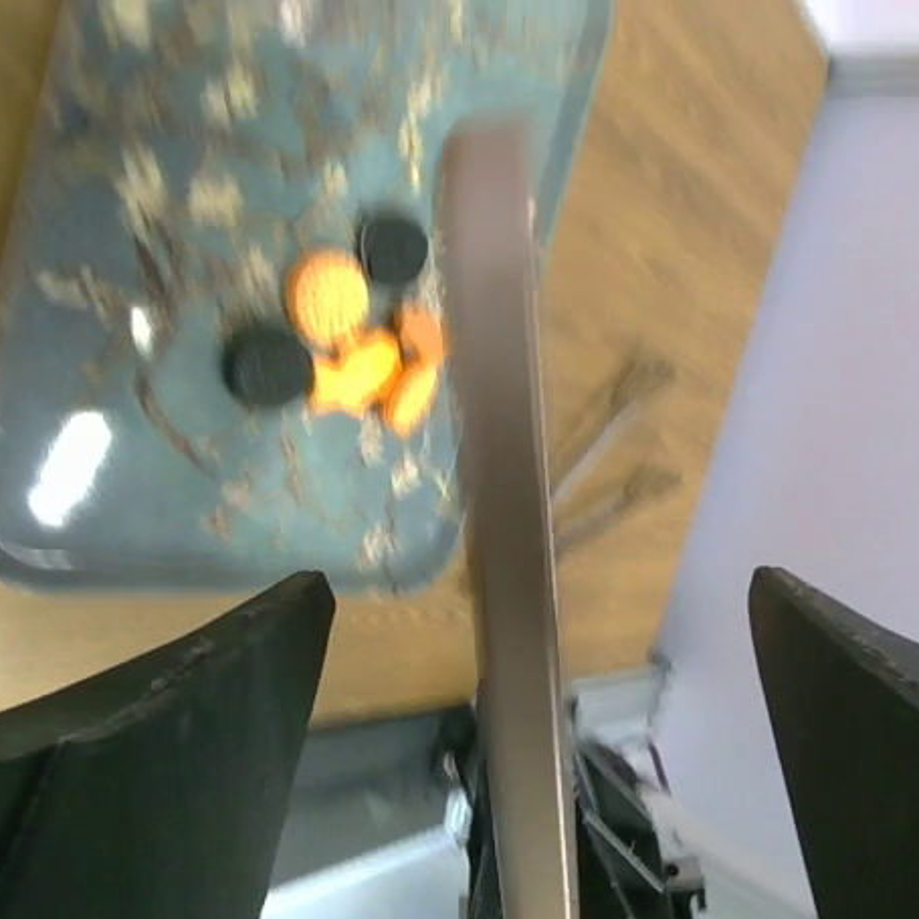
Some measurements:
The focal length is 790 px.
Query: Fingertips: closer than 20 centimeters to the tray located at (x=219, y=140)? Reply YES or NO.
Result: NO
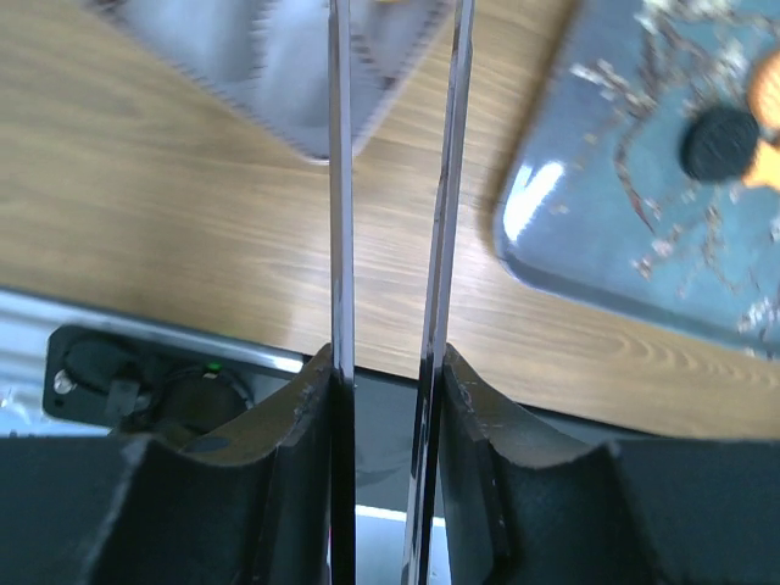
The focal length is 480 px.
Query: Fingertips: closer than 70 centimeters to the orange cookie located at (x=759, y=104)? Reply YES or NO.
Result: YES
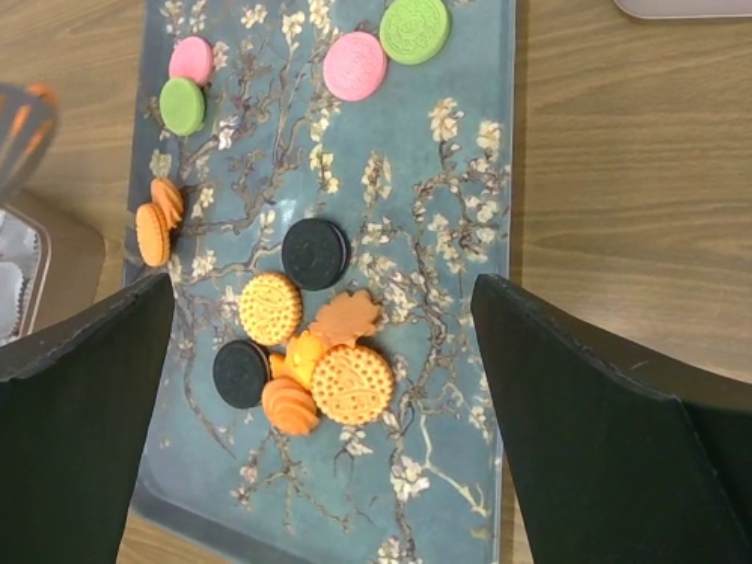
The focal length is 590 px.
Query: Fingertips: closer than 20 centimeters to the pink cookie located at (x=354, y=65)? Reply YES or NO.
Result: NO
